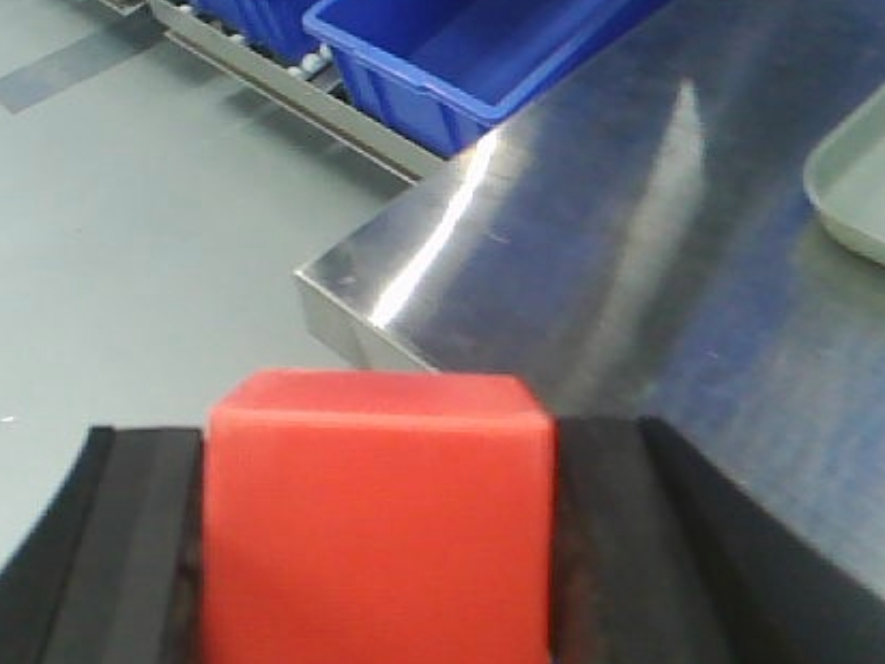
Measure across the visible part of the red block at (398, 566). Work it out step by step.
Actual span ≈ 3.2 cm
Edge pixels: (205, 563), (547, 569)
Span in the image = √((547 − 205)² + (569 − 563)²) = 342 px
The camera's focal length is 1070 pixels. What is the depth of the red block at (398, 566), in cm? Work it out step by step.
Distance from the camera = focal length × actual span / span in the image = 1070 × 3.2 / 342 = 10.0 cm
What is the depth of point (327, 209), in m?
1.544
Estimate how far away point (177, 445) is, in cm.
10.6
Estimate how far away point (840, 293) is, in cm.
39.2
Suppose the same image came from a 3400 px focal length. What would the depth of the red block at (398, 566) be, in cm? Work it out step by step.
Distance from the camera = focal length × actual span / span in the image = 3400 × 3.2 / 342 = 31.8 cm
